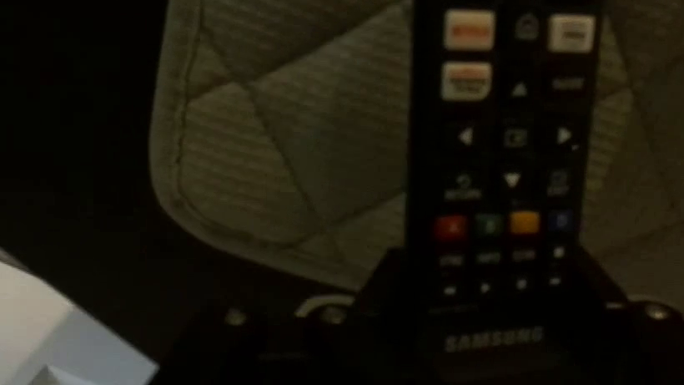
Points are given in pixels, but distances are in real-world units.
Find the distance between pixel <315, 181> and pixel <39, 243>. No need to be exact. approximately 0.10 m
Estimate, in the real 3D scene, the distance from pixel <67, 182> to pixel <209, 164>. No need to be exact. approximately 0.05 m
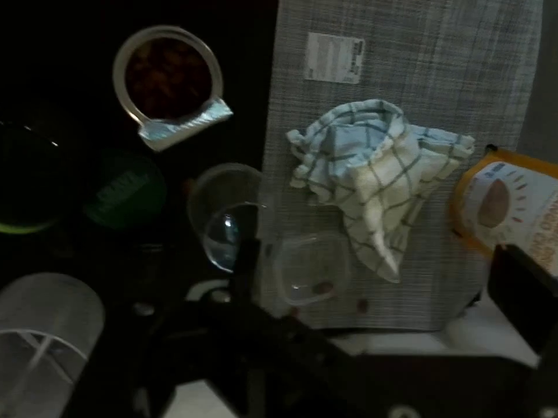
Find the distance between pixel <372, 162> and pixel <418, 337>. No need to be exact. approximately 0.29 m
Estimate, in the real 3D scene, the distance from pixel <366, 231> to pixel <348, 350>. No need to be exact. approximately 0.18 m
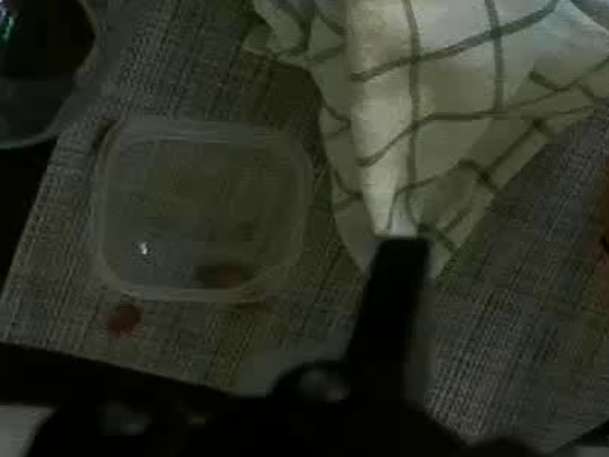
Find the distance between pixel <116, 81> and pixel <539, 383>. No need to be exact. approximately 0.26 m
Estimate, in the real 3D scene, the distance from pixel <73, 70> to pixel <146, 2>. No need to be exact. approximately 0.04 m
